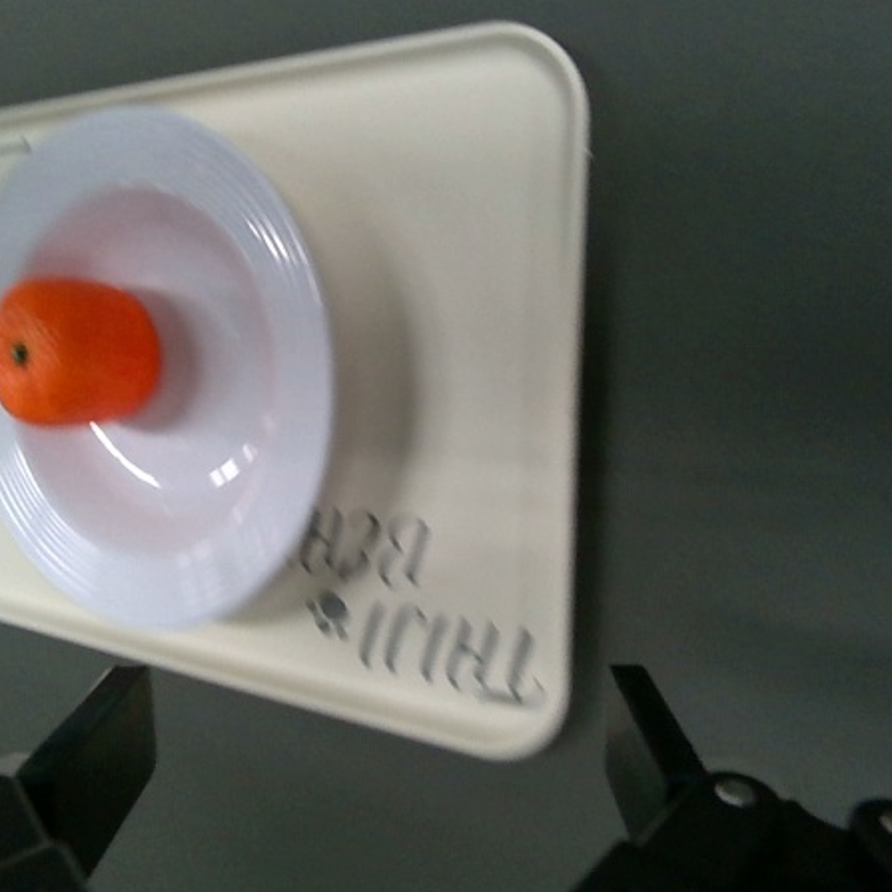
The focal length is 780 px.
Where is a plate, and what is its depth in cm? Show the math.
Position in the image: (162, 515)
Endpoints: (104, 112), (187, 624)
Size in the image = √((187 − 104)² + (624 − 112)²) = 519 px
Real size ≈ 24.2 cm
Distance = focal length × real size / size in the image = 780 × 24.2 / 519 = 36.4 cm
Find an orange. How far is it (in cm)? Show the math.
Position in the image: (70, 346)
Endpoints: (71, 278), (71, 424)
Size in the image = 424 − 278 = 146 px
Real size ≈ 6.4 cm
Distance = focal length × real size / size in the image = 780 × 6.4 / 146 = 34.2 cm
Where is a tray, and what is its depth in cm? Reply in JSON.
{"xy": [424, 156], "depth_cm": 29.5}
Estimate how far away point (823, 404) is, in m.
0.24
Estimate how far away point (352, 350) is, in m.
0.32
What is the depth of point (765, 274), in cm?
24.8
